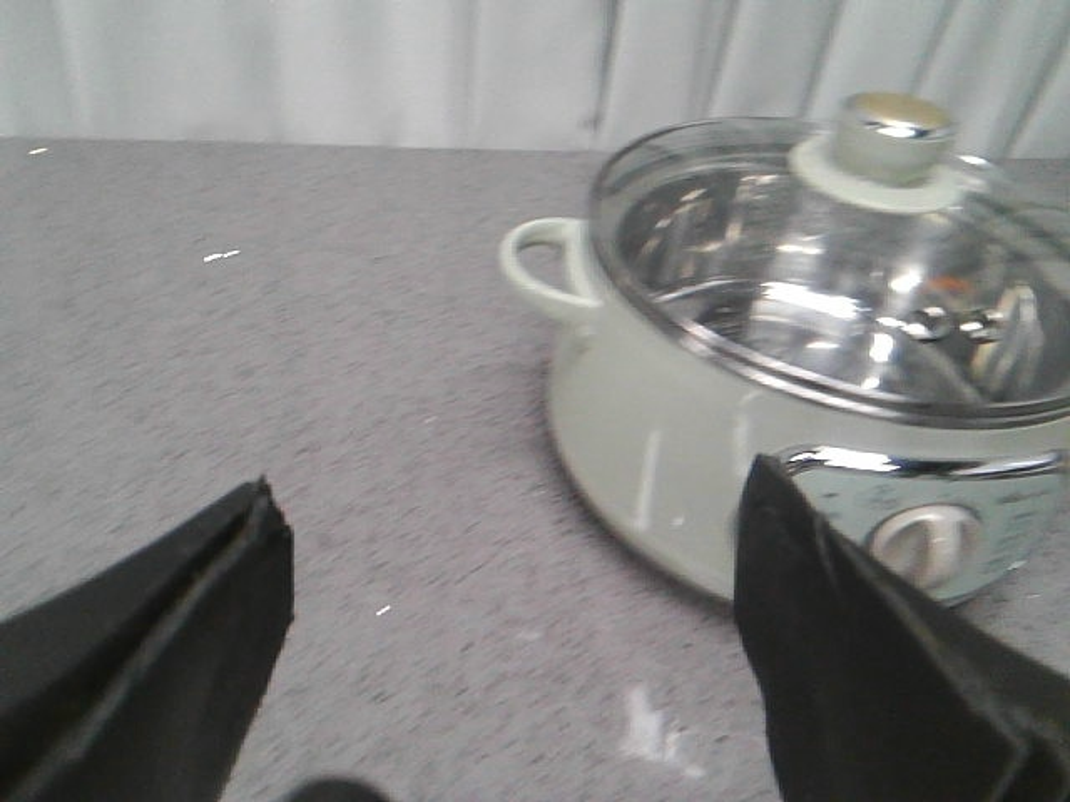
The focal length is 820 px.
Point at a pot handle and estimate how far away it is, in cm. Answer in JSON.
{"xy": [574, 304], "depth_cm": 34.0}
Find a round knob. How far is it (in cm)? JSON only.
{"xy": [890, 141], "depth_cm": 31.8}
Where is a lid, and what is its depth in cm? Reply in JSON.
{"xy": [856, 301], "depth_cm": 45.1}
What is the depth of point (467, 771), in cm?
30.6
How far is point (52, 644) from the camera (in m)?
0.071
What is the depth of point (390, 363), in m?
0.487
